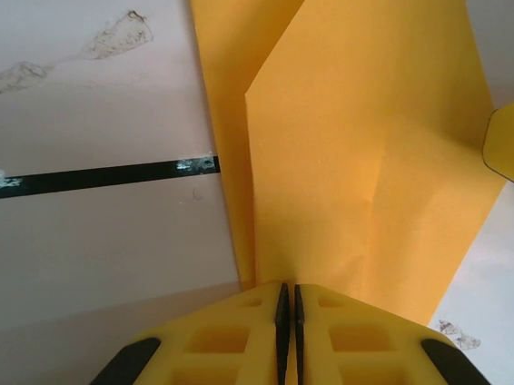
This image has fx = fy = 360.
In the direction the gripper is pointing, how far off is the paper near (372, 192)? Round it. Write numbers in words.
Two centimetres.
Must the end effector translate rightward to align with the paper near (372, 192)? Yes or no?
Yes.
In the gripper frame, how far must I translate up or down so I'm aligned with the paper near (372, 192)? Round it. Write numbers in words.
Up by two centimetres.
